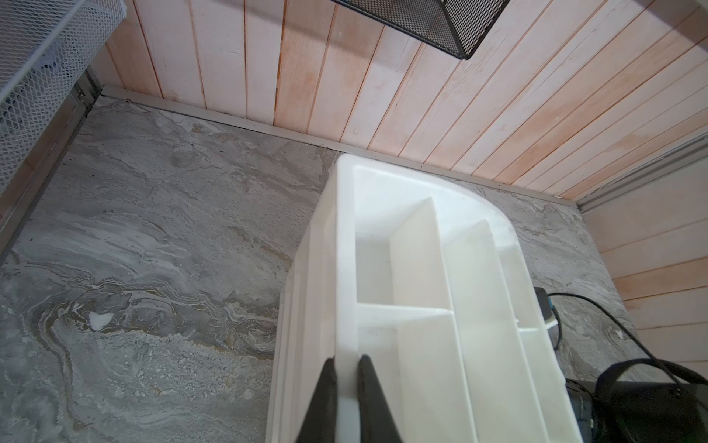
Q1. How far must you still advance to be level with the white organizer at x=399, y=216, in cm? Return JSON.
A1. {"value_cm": 10.0}

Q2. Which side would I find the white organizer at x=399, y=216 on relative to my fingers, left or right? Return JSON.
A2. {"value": "right"}

